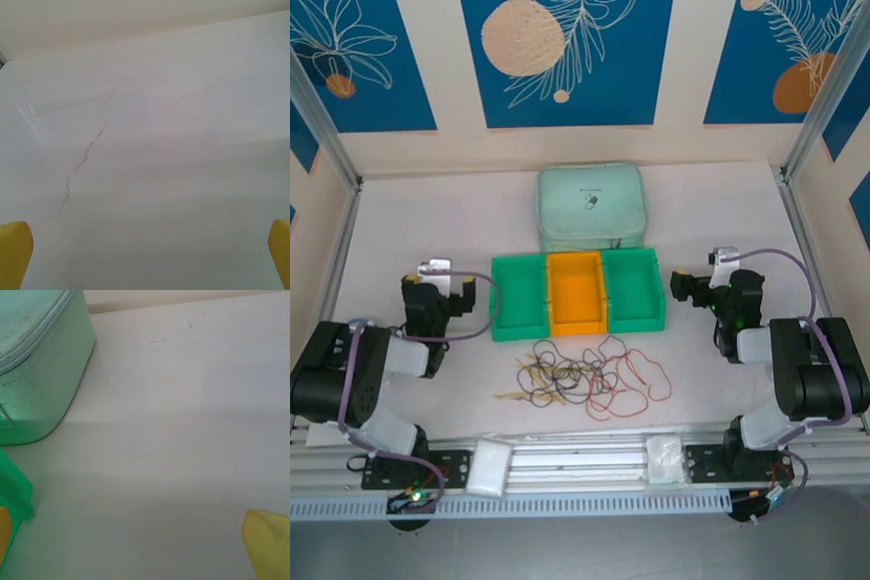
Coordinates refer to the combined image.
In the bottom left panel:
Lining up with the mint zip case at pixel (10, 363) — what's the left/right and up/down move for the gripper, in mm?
To face the mint zip case at pixel (10, 363) head-on, the hand should translate 86 millimetres left and 42 millimetres up.
